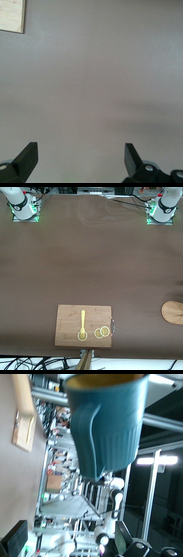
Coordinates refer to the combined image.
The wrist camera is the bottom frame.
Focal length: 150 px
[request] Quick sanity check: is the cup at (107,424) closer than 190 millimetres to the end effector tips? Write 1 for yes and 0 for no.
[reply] 1
